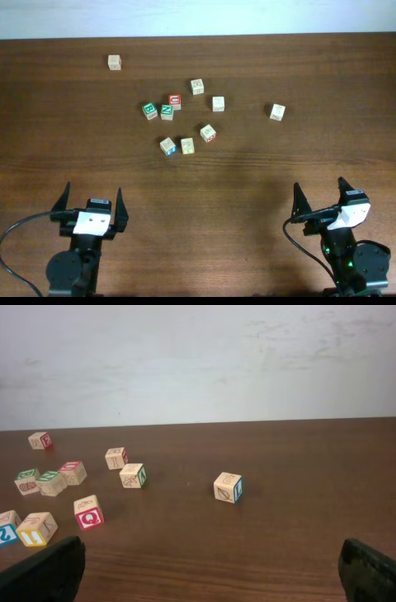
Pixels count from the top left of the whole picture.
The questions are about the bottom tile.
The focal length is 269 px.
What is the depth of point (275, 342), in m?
0.532
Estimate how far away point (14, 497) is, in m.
0.446
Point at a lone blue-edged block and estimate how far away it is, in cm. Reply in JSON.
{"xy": [232, 486], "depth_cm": 36.4}
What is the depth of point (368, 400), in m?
0.564
